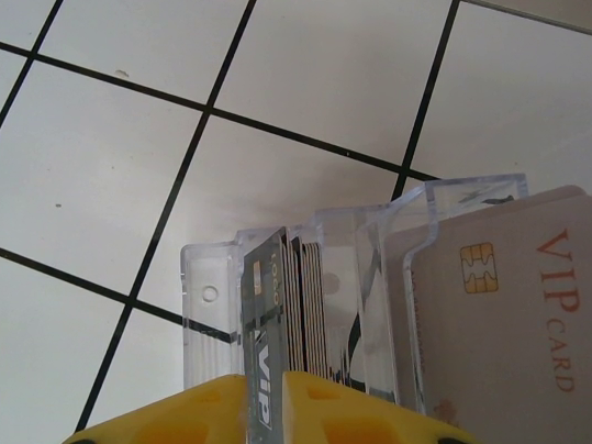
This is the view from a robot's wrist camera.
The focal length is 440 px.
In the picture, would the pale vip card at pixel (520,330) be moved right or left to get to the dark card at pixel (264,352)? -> Left
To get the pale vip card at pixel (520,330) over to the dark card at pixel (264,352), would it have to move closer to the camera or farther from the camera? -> Farther
